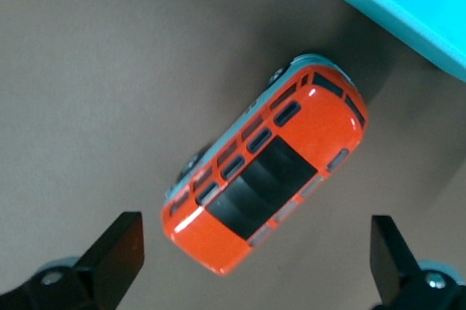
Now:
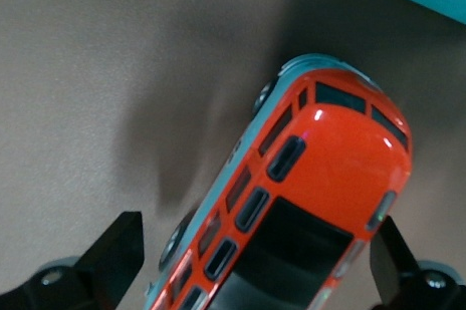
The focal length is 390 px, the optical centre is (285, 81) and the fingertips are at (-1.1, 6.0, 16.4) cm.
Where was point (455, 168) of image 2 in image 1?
[396, 154]
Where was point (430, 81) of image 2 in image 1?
[392, 91]
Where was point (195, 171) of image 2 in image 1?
[215, 119]
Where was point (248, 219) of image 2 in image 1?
[255, 146]
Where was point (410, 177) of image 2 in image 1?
[359, 145]
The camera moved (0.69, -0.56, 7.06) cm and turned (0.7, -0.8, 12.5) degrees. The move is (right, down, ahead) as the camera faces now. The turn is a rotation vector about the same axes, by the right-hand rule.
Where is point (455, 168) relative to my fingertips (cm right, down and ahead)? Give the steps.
In image 1: (396, 154)
Lens distortion: small
Corrected for the turn = (396, 154) rotated by (-0.7, 0.8, -12.5) degrees = (416, 133)
Shift in x = 416 - 455 = -39 px
Pixels from centre = 416 - 285 = 131 px
Depth = (focal length · move right - pixels from centre · move ahead) / shift = (390 · 0.69 - 131 · 7.06) / (-39) = (269.1 - 924.86) / (-39) = -655.76 / (-39) = 16.8 cm
Right of the camera = (x - centre x) · depth / focal length = (455 - 285) · 16.8 / 390 = 7.3 cm
Down from the camera = (y - centre y) · depth / focal length = (168 - 81) · 16.8 / 390 = 3.7 cm
From the fingertips = (right, down, depth) - fingertips = (7.3, 3.7, 16.8) - (-1.1, 6.0, 16.4) = (8.4, -2.3, 0.4) cm
Between the fingers? no
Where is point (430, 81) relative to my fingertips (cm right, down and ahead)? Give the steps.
In image 1: (392, 91)
Lens distortion: small
Corrected for the turn = (392, 91) rotated by (-0.7, 0.8, -12.5) degrees = (398, 72)
Shift in x = 398 - 430 = -32 px
Pixels from centre = 398 - 285 = 113 px
Depth = (focal length · move right - pixels from centre · move ahead) / shift = (390 · 0.69 - 113 · 7.06) / (-32) = (269.1 - 797.78) / (-32) = -528.68 / (-32) = 16.5 cm
Right of the camera = (x - centre x) · depth / focal length = (430 - 285) · 16.5 / 390 = 6.1 cm
Down from the camera = (y - centre y) · depth / focal length = (81 - 81) · 16.5 / 390 = 0.0 cm
From the fingertips = (right, down, depth) - fingertips = (6.1, 0.0, 16.5) - (-1.1, 6.0, 16.4) = (7.2, -6.0, 0.1) cm
Between the fingers? no
